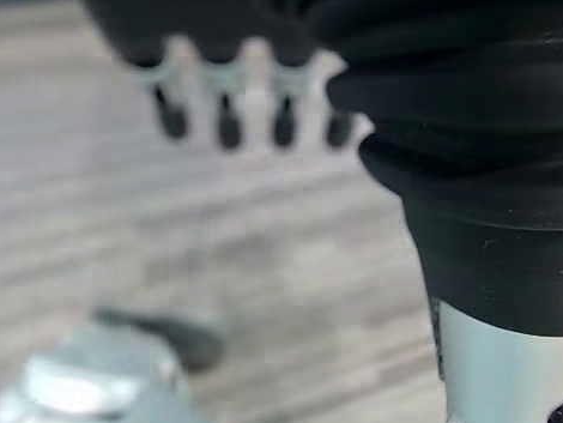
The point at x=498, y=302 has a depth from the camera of 9 centimeters.
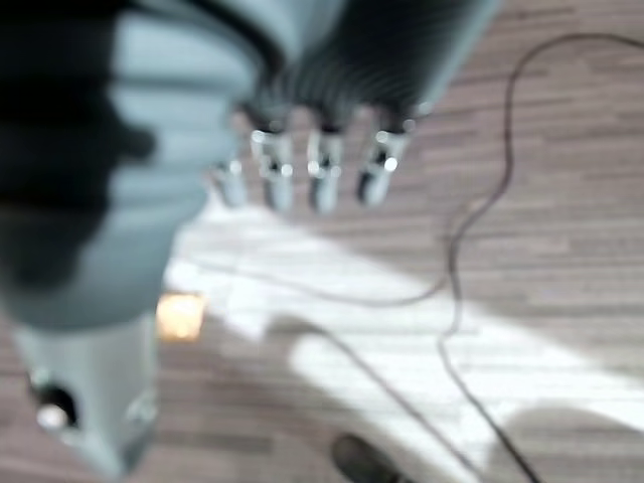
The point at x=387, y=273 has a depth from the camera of 60 centimeters.
